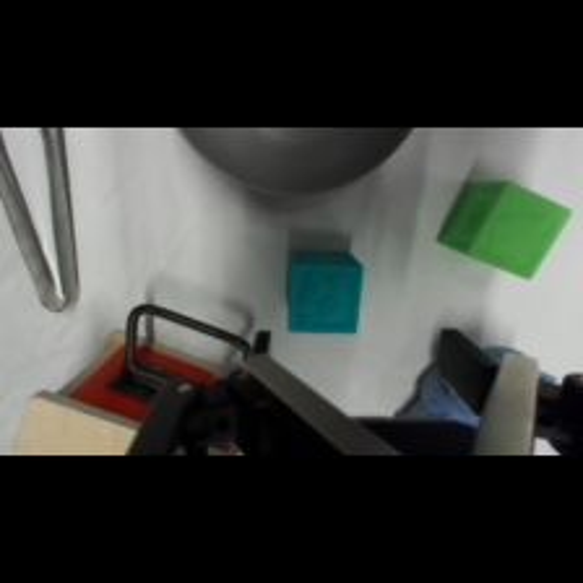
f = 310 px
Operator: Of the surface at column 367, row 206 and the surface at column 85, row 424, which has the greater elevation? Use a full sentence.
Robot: Of the surface at column 367, row 206 and the surface at column 85, row 424, the surface at column 85, row 424 is higher.
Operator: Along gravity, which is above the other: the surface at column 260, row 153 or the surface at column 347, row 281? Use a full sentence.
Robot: Of the surface at column 260, row 153 and the surface at column 347, row 281, the surface at column 347, row 281 is higher.
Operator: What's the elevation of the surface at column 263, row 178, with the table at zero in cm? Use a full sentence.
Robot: Relative to the table, the height of the surface at column 263, row 178 is 5.1 centimeters.
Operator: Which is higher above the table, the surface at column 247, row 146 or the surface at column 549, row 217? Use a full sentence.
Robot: Of the surface at column 247, row 146 and the surface at column 549, row 217, the surface at column 549, row 217 is higher.
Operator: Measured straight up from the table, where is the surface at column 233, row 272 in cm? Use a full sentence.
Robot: The surface at column 233, row 272 is 0.0 centimeters above the table.
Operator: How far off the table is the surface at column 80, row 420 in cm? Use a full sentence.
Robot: Relative to the table, the height of the surface at column 80, row 420 is 10.6 centimeters.
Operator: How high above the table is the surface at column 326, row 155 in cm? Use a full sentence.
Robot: The surface at column 326, row 155 is 2.0 centimeters above the table.
